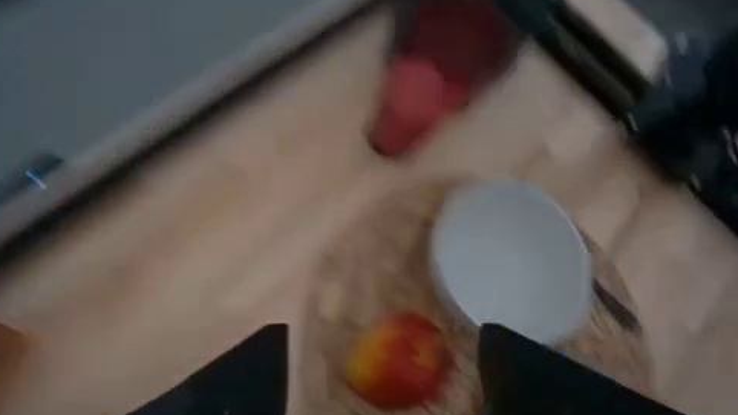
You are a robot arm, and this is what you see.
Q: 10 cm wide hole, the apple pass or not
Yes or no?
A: Yes.
